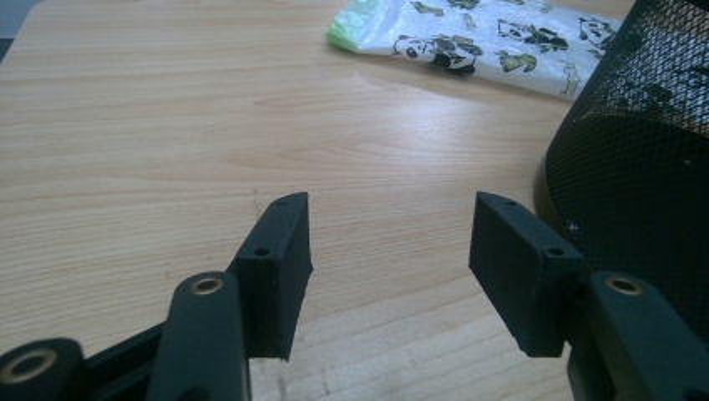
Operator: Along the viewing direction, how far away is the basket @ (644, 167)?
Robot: About 15.5 cm from the camera.
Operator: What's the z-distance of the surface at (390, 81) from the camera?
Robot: Estimated at 28.7 cm.
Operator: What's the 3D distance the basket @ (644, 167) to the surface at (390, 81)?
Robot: About 18.2 cm.
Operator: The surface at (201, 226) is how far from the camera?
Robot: The surface at (201, 226) sits about 18.0 cm away.
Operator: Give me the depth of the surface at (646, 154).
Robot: Its depth is about 15.4 cm.
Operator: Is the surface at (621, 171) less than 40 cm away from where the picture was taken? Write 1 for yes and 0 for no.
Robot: 1
